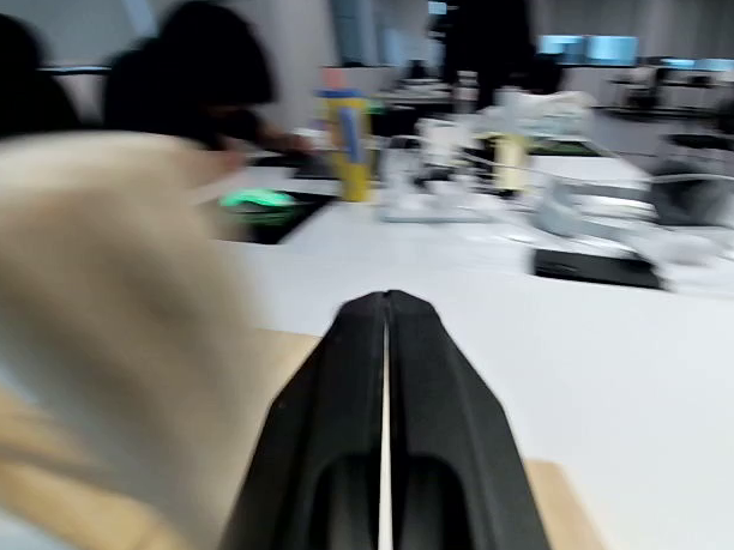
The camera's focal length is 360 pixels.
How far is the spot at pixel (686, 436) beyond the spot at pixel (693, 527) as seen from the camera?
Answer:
5.6 cm.
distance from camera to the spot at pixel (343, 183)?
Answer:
77.9 cm.
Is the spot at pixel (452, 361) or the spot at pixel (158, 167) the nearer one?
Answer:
The spot at pixel (452, 361).
